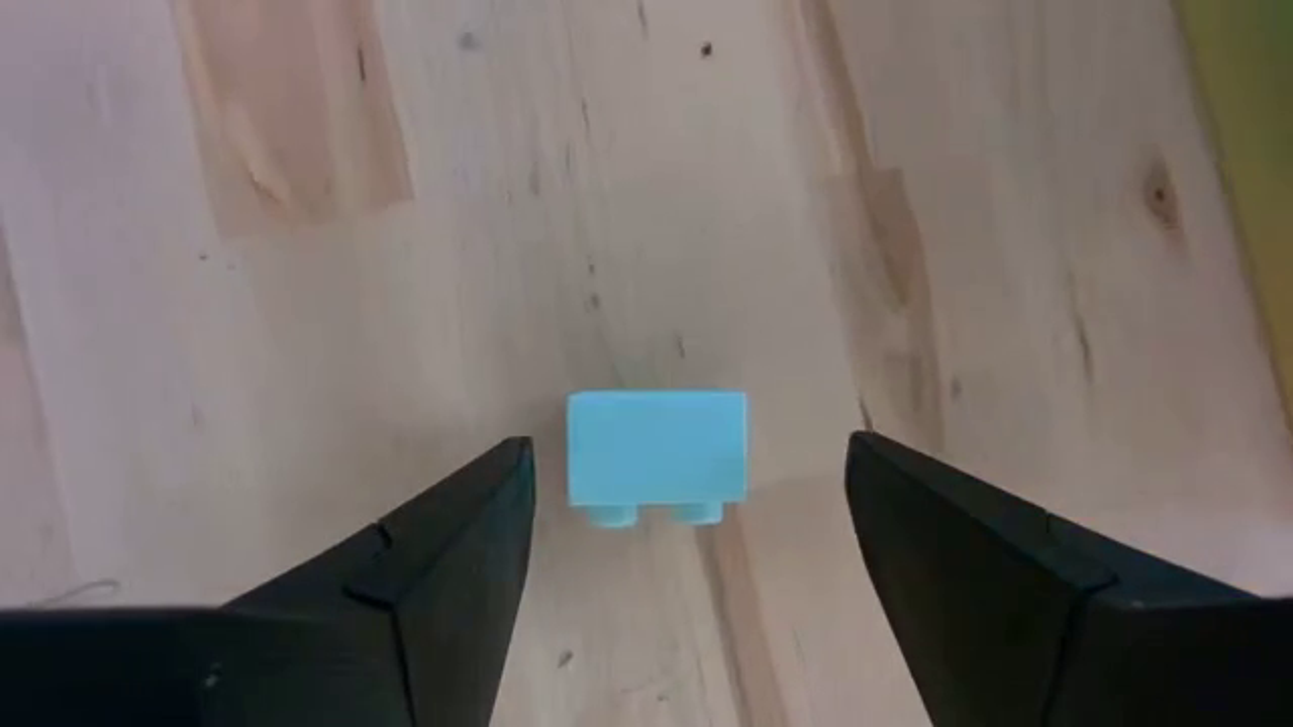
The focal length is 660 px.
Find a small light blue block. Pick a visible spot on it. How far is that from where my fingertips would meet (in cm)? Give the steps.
Where the fingertips would meet: pixel (706, 471), depth ≈ 10.9 cm
Small light blue block: pixel (655, 457), depth ≈ 11.6 cm
Ahead = object depth - fingertip depth = 11.6 - 10.9 = 0.7 cm
Right of the fingertips ≈ -0.8 cm
Down from the fingertips ≈ -0.1 cm
Distance = √(ahead² + right² + down²) = √(0.7² + (-0.8)² + (-0.1)²) = 1.1 cm
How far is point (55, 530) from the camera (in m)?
0.139
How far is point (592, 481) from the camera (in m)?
0.115
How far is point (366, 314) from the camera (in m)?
0.144
